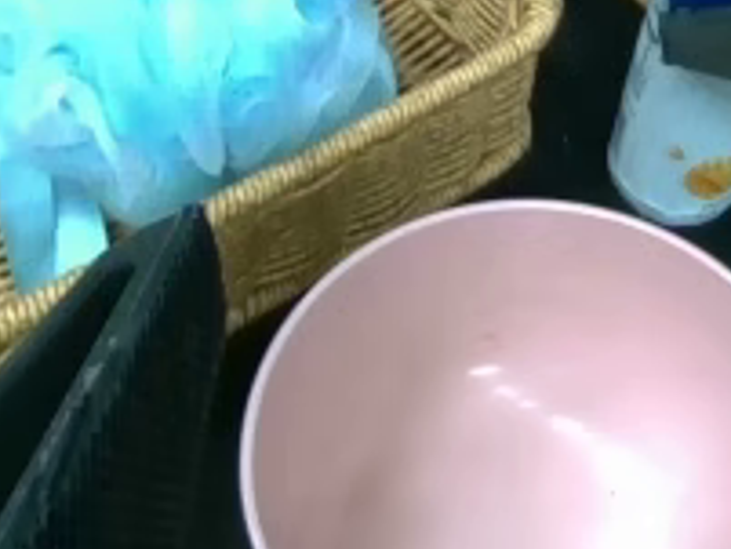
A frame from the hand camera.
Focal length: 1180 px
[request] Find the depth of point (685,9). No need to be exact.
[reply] Depth: 0.32 metres.
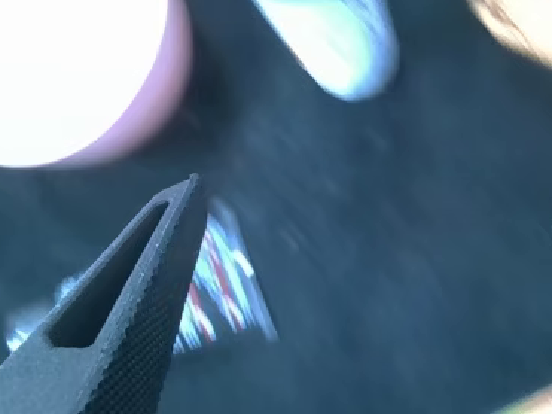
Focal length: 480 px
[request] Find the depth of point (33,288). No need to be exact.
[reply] Depth: 0.33 metres.
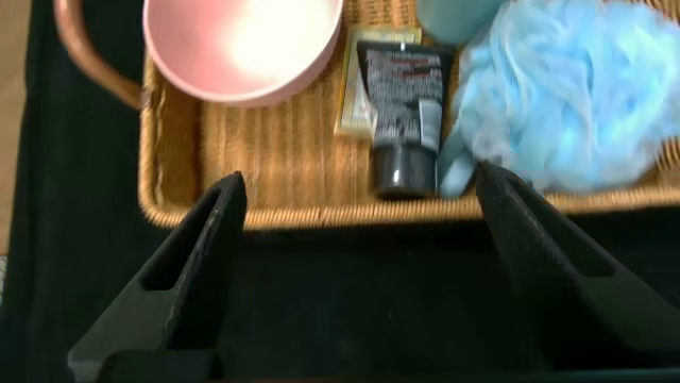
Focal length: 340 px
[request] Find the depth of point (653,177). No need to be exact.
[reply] Depth: 0.25 metres.
